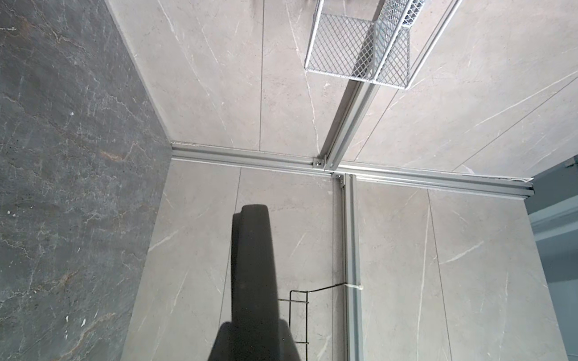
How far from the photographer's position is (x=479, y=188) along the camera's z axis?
85.5cm

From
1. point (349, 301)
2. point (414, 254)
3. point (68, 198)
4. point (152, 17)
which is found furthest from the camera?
point (414, 254)

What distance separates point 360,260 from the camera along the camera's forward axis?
2.495 feet

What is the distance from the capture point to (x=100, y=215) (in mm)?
435

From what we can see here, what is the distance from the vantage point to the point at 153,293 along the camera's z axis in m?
0.673

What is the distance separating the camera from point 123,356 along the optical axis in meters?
0.617

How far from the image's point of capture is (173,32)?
47.3 cm

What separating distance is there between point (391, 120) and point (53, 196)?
611 millimetres

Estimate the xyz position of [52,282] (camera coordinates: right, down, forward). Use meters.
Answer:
(-0.294, 0.119, 0.342)

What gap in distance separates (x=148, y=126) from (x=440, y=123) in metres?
0.604

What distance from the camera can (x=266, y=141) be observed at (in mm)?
757

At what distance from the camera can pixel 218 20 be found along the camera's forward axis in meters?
0.454

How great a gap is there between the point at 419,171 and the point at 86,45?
791mm

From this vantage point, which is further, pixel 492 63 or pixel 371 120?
pixel 371 120

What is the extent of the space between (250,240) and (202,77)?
1.761 ft

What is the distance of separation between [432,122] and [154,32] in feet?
1.859

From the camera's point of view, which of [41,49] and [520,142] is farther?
[520,142]

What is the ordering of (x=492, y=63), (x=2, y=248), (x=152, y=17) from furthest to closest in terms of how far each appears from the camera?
(x=492, y=63) → (x=152, y=17) → (x=2, y=248)

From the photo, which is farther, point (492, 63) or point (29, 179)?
point (492, 63)

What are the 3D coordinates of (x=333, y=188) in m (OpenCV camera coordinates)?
(0.114, 0.018, 0.829)

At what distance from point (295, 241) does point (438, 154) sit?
398 millimetres

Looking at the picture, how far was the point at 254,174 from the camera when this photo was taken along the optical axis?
81.6 centimetres

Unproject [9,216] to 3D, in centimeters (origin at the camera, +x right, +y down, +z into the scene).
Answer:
(-27.9, 3.4, 26.8)
